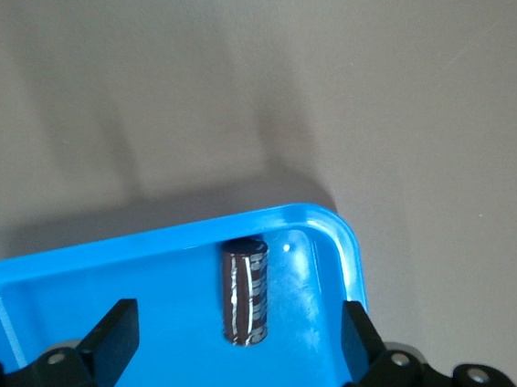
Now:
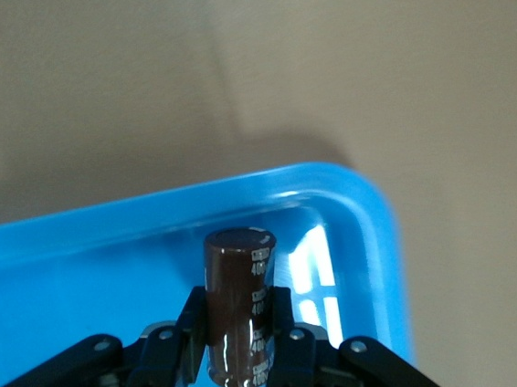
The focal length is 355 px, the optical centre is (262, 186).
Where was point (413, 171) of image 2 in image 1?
[379, 202]
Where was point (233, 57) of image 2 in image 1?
[245, 121]
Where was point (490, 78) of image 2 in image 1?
[439, 134]
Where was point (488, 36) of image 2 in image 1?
[436, 104]
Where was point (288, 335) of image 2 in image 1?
on the gripper
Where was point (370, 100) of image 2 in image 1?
[346, 151]
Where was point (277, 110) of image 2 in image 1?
[277, 159]
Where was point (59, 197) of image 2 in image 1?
[120, 220]
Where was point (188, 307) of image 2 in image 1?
on the gripper
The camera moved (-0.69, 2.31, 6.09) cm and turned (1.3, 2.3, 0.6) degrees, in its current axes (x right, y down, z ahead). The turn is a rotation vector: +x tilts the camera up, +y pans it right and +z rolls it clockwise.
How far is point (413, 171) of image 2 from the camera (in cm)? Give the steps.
In image 1: (379, 202)
Lens distortion: small
Corrected for the turn = (379, 202) rotated by (-1.3, -2.3, -0.6) degrees = (364, 209)
Shift in x = 364 - 413 = -49 px
Pixels from centre = 364 - 262 = 102 px
Depth = (focal length * move right - pixels from centre * move ahead) / shift = (355 * (-0.69) - 102 * 6.09) / (-49) = (-244.95 - 621.18) / (-49) = -866.13 / (-49) = 17.7 cm
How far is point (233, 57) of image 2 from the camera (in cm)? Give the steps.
In image 1: (245, 121)
Lens distortion: small
Corrected for the turn = (245, 121) rotated by (-1.3, -2.3, -0.6) degrees = (230, 129)
Shift in y = 129 - 57 = 72 px
Pixels from centre = 129 - 186 = -57 px
Depth = (focal length * move down - pixels from centre * move ahead) / shift = (355 * 2.31 - (-57) * 6.09) / 72 = (820.05 - (-347.13)) / 72 = 1167.18 / 72 = 16.2 cm
